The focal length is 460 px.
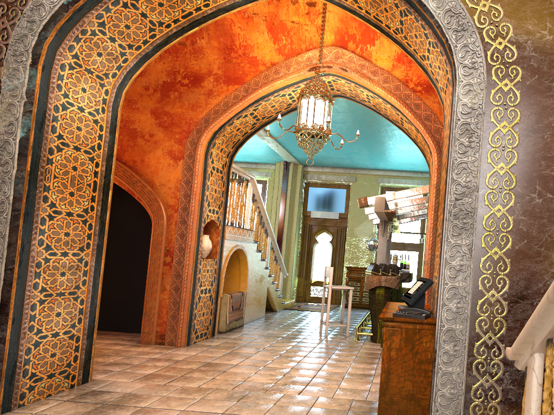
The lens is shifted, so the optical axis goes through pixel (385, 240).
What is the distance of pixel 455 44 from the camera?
3.72 m

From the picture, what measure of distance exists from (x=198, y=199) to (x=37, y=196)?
307 centimetres

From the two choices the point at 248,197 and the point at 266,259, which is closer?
the point at 248,197

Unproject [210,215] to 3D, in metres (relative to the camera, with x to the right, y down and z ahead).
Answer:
(-2.93, -0.41, 7.57)

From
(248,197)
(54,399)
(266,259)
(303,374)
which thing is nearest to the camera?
(54,399)

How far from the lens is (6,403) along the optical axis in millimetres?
3914

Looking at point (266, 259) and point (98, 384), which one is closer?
point (98, 384)

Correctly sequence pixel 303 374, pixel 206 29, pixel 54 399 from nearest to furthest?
pixel 54 399, pixel 303 374, pixel 206 29

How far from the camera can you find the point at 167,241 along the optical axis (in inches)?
280

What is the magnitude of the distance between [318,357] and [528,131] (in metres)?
4.62

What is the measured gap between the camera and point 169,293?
7.08 meters

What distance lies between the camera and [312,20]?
6.79 meters

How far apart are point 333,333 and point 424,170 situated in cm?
700

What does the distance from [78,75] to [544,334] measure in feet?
15.7

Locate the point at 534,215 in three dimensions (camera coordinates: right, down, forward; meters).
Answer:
(1.18, -0.20, 3.72)

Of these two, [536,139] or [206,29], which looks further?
[206,29]

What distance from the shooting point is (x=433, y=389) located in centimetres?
368

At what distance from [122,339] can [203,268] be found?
5.40 ft

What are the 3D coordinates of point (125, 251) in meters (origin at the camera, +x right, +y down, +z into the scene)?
(-4.53, 0.19, 7.97)

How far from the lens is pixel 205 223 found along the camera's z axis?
7.44 meters

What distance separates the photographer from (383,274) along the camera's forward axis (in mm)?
9014

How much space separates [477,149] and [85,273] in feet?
13.5

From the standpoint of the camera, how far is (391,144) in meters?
11.5
